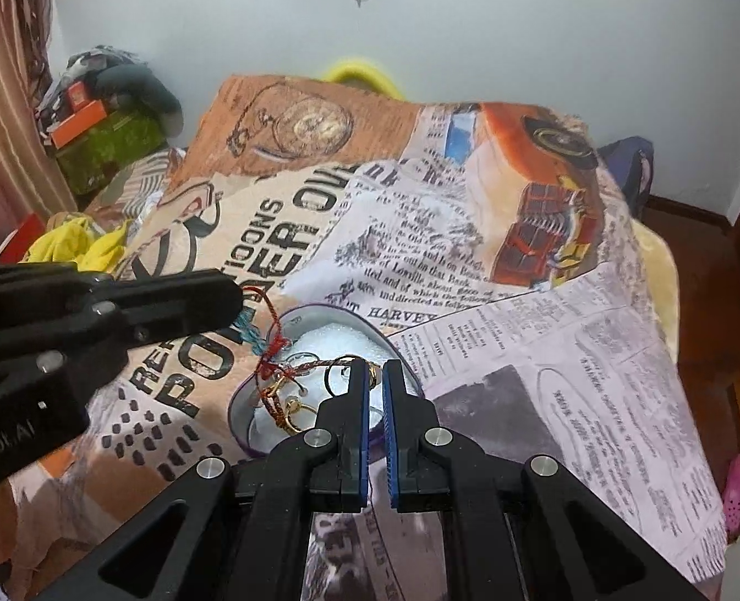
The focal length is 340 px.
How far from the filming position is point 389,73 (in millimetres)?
1079

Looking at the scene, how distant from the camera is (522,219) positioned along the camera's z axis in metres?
0.30

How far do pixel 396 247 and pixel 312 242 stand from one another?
0.228ft

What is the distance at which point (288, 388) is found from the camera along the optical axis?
0.18 m

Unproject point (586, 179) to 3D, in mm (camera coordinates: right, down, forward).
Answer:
(324, -177, 408)

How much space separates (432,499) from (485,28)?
134.1cm

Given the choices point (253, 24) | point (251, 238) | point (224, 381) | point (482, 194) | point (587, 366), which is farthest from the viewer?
point (253, 24)

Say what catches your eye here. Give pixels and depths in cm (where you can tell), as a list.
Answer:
- thin ring (344,380)
- heart-shaped tin (248,418): 16.5 cm

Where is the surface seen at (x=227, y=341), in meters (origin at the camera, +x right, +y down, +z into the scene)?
(-0.099, 0.029, 0.220)

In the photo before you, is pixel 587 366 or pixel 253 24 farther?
pixel 253 24

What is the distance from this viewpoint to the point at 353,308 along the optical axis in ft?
0.80

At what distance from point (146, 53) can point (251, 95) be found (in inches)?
50.74

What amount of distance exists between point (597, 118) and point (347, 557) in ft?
5.01

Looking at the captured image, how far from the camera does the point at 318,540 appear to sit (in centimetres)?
13.4

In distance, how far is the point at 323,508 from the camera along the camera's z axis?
6.8cm

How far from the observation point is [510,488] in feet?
0.21

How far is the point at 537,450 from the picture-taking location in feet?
0.50

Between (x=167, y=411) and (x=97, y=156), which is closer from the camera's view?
(x=167, y=411)
